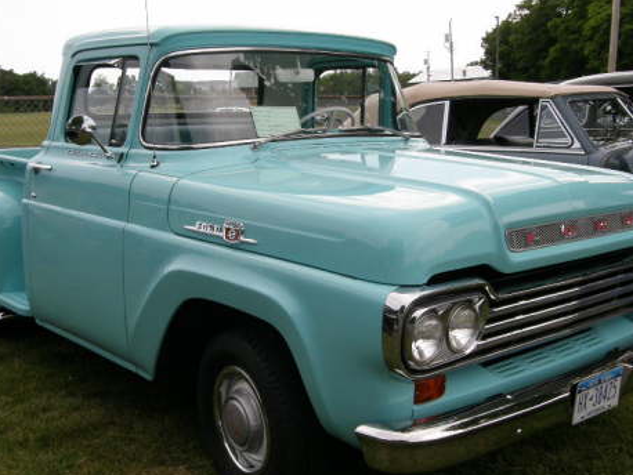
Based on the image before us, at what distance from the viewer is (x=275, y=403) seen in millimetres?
2825

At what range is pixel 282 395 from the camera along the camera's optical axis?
2.82 meters

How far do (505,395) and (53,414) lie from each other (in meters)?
2.55

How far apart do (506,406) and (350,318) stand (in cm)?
65

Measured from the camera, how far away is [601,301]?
3.04 metres

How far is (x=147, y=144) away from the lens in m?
3.57

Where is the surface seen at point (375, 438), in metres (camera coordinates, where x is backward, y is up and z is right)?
(-2.41, -0.63, 0.18)

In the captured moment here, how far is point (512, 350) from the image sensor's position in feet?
8.91

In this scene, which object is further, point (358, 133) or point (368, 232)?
point (358, 133)

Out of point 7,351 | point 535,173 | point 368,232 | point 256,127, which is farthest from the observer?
point 7,351

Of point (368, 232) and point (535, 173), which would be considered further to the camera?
point (535, 173)

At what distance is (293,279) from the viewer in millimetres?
2616

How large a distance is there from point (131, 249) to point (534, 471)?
205cm

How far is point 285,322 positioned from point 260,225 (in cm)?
40

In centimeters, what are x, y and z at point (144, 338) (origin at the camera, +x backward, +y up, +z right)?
(-338, -45, -76)

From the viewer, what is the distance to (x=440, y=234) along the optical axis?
2.45 metres

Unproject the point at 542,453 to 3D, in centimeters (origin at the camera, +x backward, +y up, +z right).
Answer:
(-359, -101, 105)

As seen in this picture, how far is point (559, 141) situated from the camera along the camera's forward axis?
284 inches

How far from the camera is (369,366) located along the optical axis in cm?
241

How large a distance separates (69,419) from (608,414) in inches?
111

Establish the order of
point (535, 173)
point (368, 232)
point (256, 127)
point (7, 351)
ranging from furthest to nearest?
point (7, 351), point (256, 127), point (535, 173), point (368, 232)

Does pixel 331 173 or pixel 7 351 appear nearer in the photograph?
pixel 331 173

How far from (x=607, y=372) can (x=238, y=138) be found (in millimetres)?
1902
